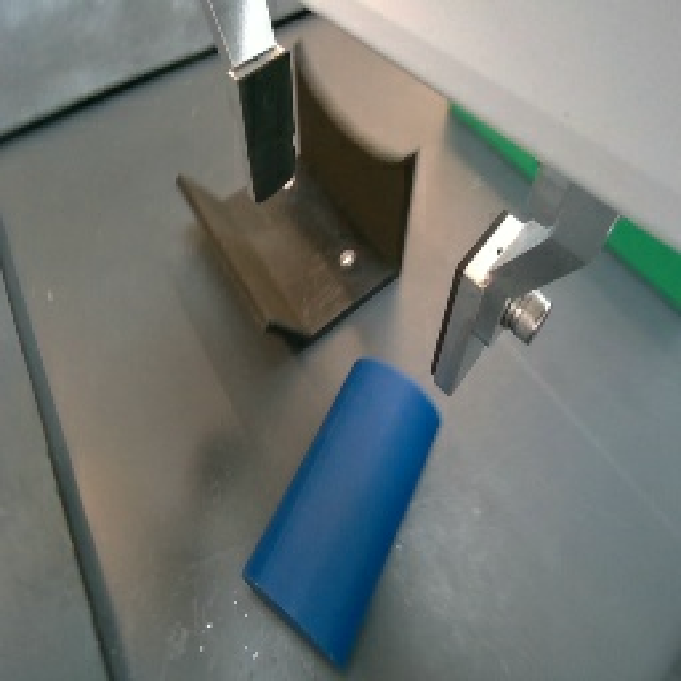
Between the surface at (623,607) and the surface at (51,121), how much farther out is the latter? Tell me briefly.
The gap is 0.180 meters.
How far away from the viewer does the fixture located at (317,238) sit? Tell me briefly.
I'd estimate 0.295 meters.
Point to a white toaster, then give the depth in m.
I can't see the white toaster here.
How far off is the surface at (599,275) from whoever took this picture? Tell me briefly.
It's about 0.288 meters away.
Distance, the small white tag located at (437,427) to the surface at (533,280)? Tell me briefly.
I don't see the small white tag anywhere in the frame.
